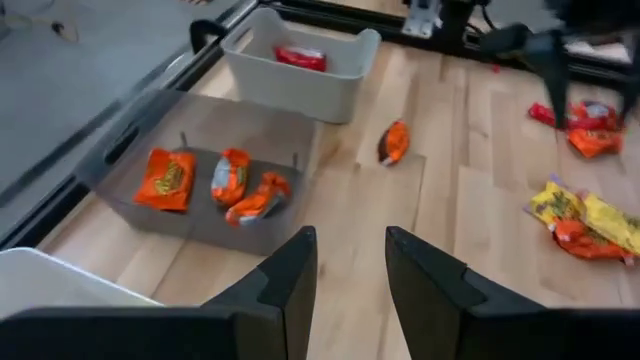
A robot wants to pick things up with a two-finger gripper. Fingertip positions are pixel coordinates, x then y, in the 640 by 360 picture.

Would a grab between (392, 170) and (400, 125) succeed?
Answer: Yes

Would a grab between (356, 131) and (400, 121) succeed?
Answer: No

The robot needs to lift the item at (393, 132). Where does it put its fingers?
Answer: [[370, 152], [415, 139]]

